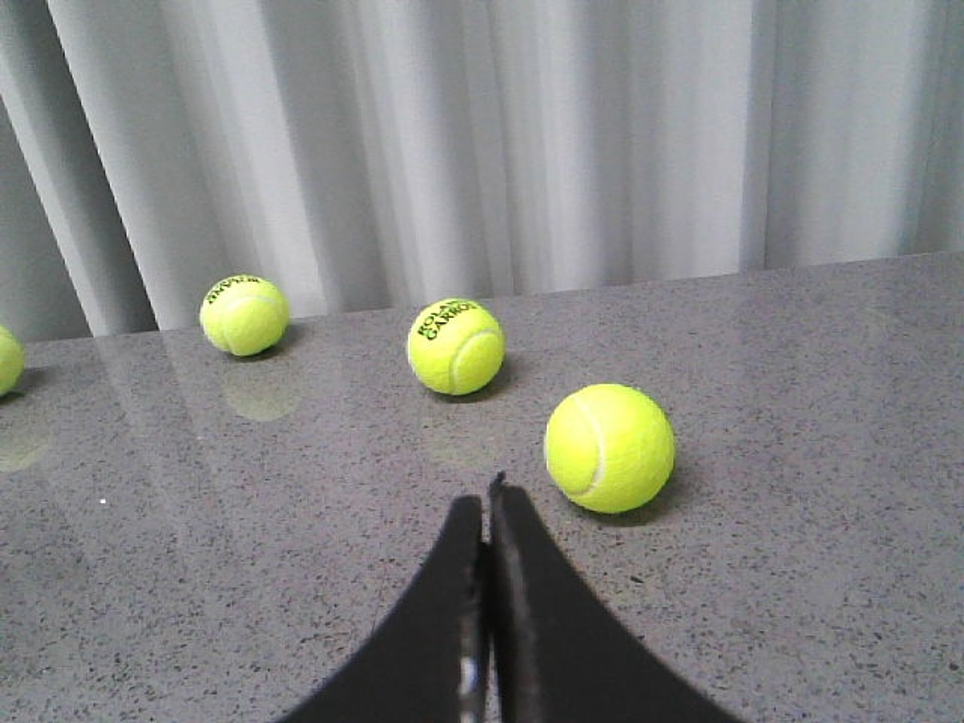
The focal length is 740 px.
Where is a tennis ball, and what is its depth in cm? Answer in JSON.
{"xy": [610, 448], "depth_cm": 36.1}
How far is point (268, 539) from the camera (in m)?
0.407
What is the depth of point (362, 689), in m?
0.066
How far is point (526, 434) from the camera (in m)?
0.471
